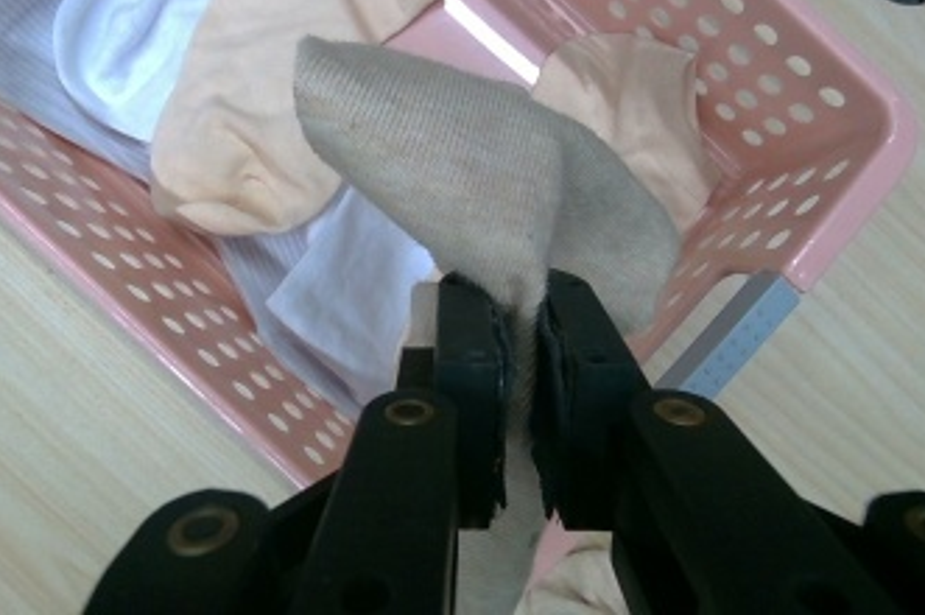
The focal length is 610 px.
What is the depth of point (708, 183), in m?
0.26
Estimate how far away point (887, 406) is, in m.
0.27
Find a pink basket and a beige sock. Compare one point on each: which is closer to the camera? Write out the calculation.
Pink basket: at (803, 116), depth: about 21.3 cm
Beige sock: at (613, 76), depth: about 25.5 cm
Compare the depths: 21.3 < 25.5
Closer: pink basket
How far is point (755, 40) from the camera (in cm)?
20.3
